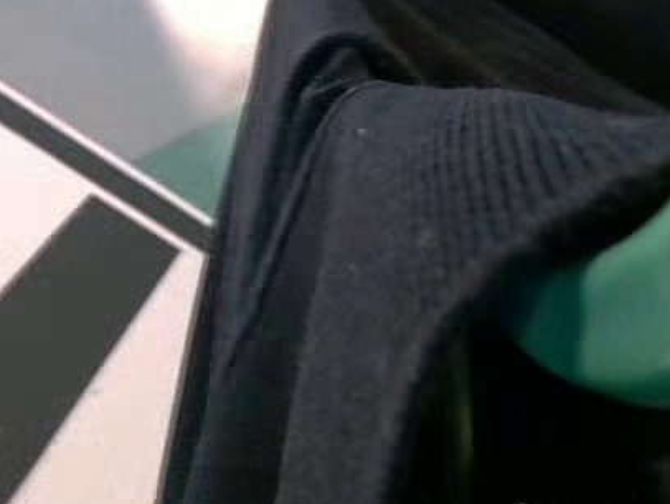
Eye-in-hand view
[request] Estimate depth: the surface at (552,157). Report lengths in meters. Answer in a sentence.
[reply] The range from the camera to the surface at (552,157) is 0.08 m.
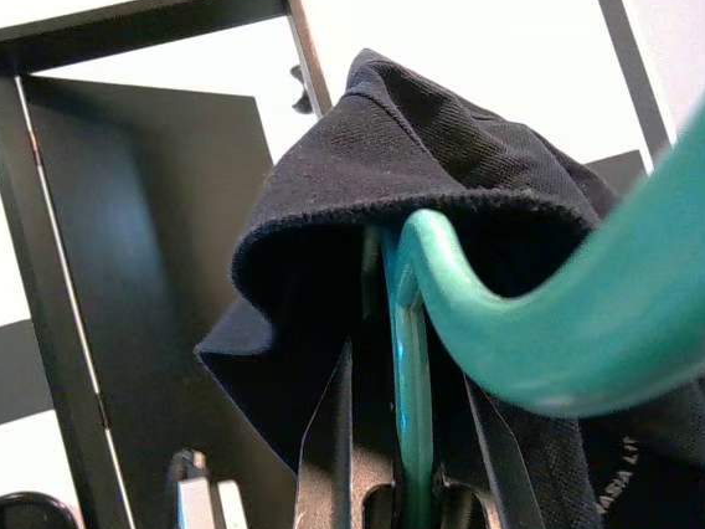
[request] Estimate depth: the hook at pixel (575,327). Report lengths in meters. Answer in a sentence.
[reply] The range from the camera to the hook at pixel (575,327) is 0.06 m.
